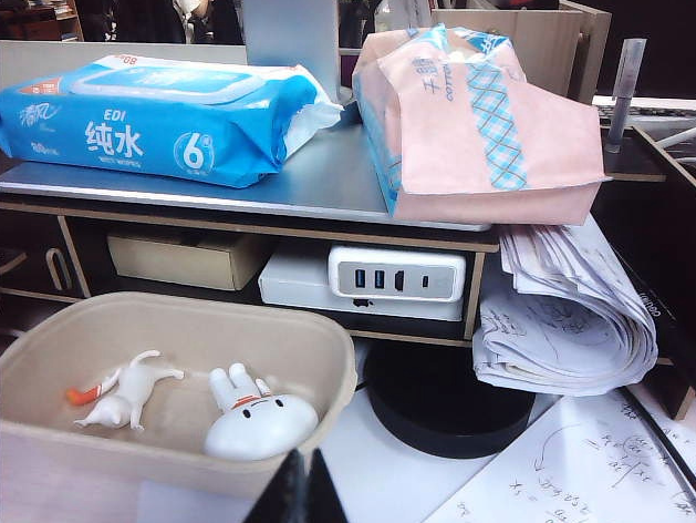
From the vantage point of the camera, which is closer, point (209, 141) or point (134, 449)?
point (134, 449)

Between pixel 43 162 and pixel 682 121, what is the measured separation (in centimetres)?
68.7

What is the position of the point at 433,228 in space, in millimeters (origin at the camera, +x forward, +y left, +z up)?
(271, -46, 18)

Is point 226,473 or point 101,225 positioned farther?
point 101,225

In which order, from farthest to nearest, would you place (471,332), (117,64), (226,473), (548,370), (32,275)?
(117,64)
(32,275)
(471,332)
(548,370)
(226,473)

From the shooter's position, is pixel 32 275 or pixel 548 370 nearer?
pixel 548 370

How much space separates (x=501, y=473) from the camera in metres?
0.265

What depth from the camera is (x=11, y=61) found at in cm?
51.1

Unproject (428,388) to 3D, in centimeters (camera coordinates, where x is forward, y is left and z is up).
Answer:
(29.6, -4.8, -7.5)

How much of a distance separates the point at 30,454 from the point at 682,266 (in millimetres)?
383

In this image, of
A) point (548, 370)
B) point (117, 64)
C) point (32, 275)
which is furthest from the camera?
point (117, 64)

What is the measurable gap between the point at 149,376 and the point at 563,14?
406 millimetres

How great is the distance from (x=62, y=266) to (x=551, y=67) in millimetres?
398

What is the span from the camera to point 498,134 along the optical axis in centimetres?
24.5

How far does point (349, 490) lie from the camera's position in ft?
0.845

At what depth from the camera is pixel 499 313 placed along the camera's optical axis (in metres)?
0.276

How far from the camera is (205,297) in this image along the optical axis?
333mm

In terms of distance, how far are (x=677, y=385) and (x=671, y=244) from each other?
85 millimetres

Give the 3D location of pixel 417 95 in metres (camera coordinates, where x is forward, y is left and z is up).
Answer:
(0.249, -0.035, 0.082)

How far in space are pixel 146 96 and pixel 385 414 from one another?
0.758ft

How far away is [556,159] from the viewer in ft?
0.795

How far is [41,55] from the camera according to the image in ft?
1.650

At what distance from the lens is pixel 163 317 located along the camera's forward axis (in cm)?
32.1
